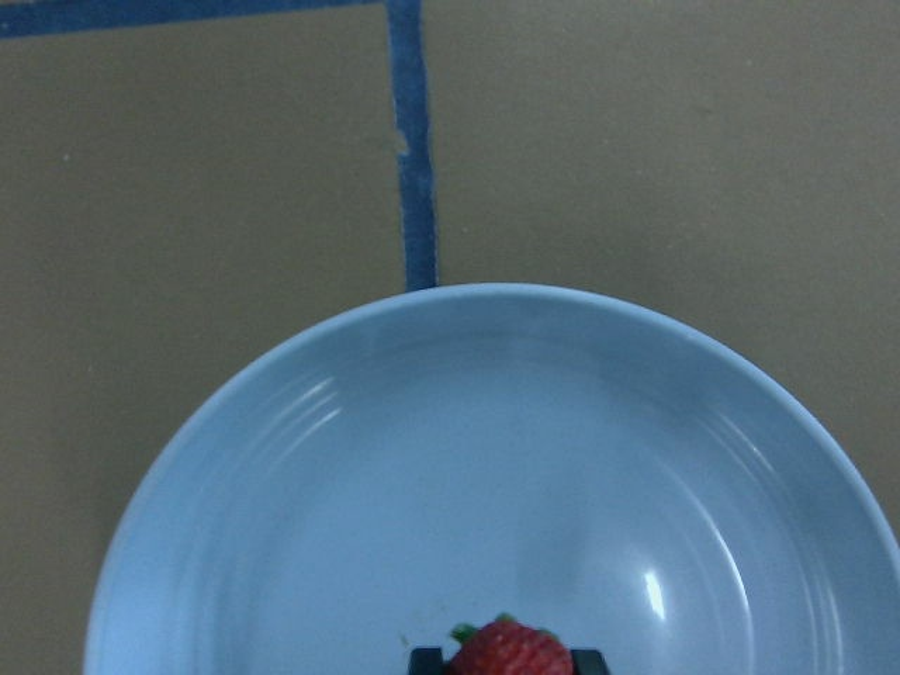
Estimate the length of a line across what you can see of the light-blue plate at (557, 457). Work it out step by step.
Physical size: about 16.6 cm
Edges: (145, 479), (859, 479)
Size in the image = 859 - 145 = 714 px
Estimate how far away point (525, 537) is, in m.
0.174
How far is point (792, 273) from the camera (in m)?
0.175
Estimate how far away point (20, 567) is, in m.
0.182
